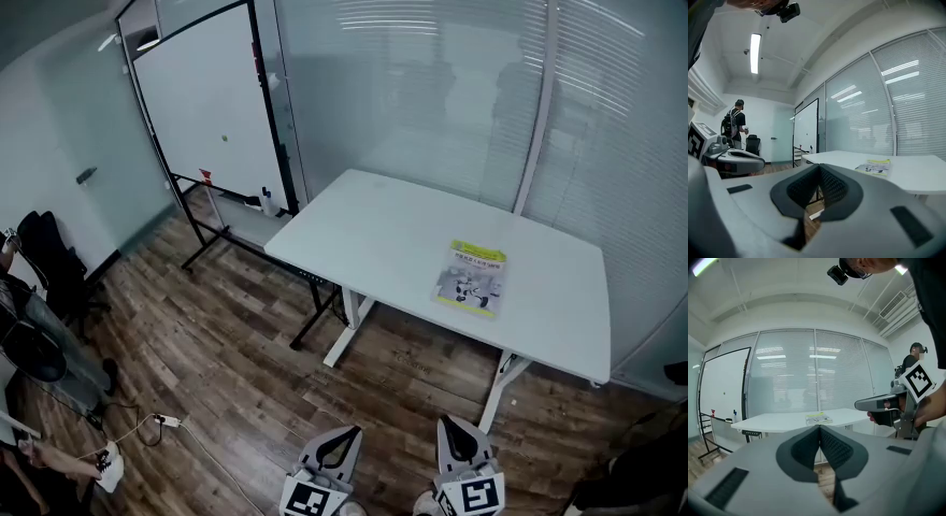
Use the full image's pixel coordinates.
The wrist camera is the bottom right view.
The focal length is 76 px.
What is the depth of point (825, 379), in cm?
116.4
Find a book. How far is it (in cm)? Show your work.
Location: (818, 419)
Edges: (805, 419), (830, 418)
Apparent size = sqrt((830 - 805)**2 + (419 - 418)**2) = 25 px
Real size ~ 20.4 cm
Distance from the camera = focal length * real size / apparent size = 76 * 20.4 / 25 = 62.0 cm
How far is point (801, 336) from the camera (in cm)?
120.4
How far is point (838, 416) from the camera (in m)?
0.668
